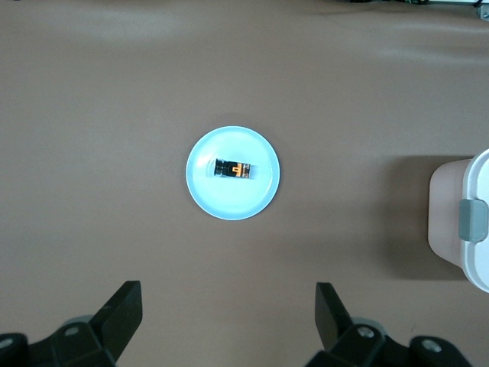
Verify: width of the plate > 3 in? Return a boolean. True
Distance of the switch from the lens? Approx. 22.5 in.
Range to the plate? Approx. 23.7 in.
